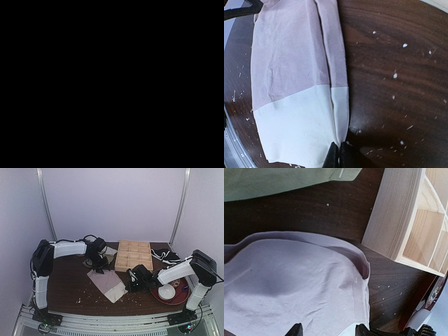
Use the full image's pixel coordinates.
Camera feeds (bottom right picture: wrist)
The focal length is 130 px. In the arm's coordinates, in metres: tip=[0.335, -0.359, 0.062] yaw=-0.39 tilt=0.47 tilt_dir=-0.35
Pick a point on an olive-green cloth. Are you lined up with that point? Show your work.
Olive-green cloth: at (259, 180)
Where the gripper would land: (311, 299)
Gap right in the picture: about -0.033 m
Gap up in the picture: about 0.113 m
Picture right, in the arm's axes = (cos(yaw), sin(yaw)) = (cos(-0.39), sin(-0.39)) = (0.925, -0.380)
Picture up, in the arm's axes = (-sin(yaw), cos(yaw)) = (0.380, 0.925)
Move = gap right * picture right + gap up * picture up = -0.033 * (0.925, -0.380) + 0.113 * (0.380, 0.925) = (0.012, 0.117) m
New position = tip + move = (0.335, -0.359) + (0.012, 0.117) = (0.347, -0.242) m
Distance to move = sqrt(0.012^2 + 0.117^2) = 0.118 m
Lined up (within 0.02 m)? 0.118 >= 0.02, so no
